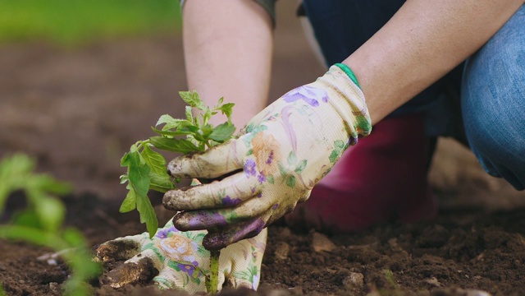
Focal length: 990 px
Please check if the pink rubber boot at pixel (374, 182)'s width goes beyond 90 mm.
Answer:
Yes.
How long is the green leaf at pixel (174, 145) please (mm)?
Answer:
Roughly 47 mm.
I'm wondering whether the floral gardening glove at pixel (270, 159) is less wide than 200 mm.
Answer:
Yes.
So which is further, the floral gardening glove at pixel (270, 159) or the pink rubber boot at pixel (374, 182)?
Answer:
The pink rubber boot.
